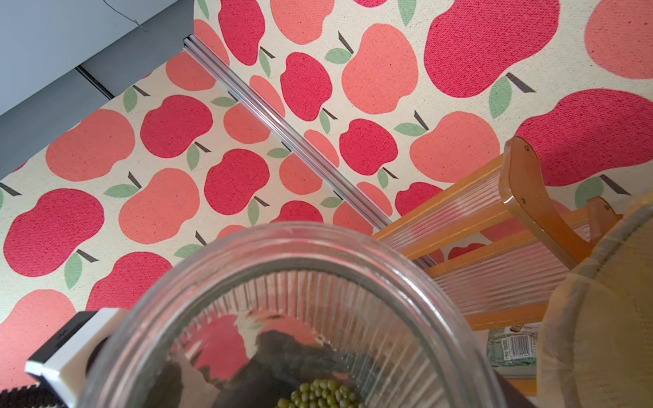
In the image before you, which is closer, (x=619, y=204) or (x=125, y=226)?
(x=619, y=204)

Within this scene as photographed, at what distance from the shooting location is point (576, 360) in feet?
0.62

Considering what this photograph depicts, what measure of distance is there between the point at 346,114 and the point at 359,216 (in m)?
0.31

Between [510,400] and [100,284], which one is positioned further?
[100,284]

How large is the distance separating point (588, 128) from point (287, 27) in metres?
0.56

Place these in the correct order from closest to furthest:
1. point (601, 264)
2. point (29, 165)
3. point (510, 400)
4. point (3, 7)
point (510, 400), point (601, 264), point (29, 165), point (3, 7)

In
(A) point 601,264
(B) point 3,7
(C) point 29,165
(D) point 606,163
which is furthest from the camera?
(B) point 3,7

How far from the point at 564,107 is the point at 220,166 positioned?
2.346 feet

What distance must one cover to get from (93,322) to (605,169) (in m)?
0.62

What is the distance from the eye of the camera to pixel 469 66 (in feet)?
1.58

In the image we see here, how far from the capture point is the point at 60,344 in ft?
0.33

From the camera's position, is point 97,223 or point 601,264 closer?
point 601,264

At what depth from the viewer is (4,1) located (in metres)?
1.30

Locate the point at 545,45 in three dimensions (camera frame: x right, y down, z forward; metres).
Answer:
(0.289, -0.196, 0.410)

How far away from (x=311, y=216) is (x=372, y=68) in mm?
407

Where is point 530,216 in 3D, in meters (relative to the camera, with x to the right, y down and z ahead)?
(0.184, 0.010, 0.281)

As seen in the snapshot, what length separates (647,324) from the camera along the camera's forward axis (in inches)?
8.22

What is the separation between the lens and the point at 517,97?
0.47 metres

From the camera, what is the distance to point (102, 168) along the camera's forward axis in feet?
2.21

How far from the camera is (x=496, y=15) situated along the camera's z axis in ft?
1.37

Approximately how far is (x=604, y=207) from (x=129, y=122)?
3.043ft

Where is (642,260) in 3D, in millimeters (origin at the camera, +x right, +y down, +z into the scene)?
(214, 36, 214)

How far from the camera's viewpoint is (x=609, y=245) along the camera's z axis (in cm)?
21.8
